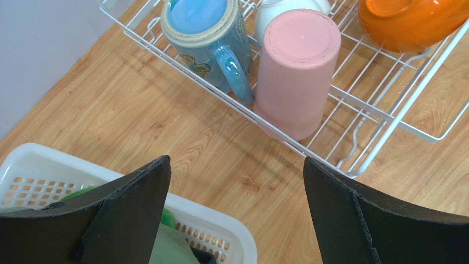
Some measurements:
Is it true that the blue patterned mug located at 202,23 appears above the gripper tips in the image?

Yes.

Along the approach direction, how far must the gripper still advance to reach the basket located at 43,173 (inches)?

3.5 in more.

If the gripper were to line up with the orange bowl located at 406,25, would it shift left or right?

I'm going with right.

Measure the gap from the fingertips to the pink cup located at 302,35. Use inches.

The pink cup located at 302,35 is 4.6 in away.

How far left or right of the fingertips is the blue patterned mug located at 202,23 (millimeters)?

35 mm to the left or so.

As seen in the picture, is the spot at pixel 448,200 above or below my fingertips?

The spot at pixel 448,200 appears below the fingertips in the picture.

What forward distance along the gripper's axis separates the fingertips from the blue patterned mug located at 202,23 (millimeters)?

Close to 150 mm.

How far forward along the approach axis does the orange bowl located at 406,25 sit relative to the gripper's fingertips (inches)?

Close to 6.6 in.

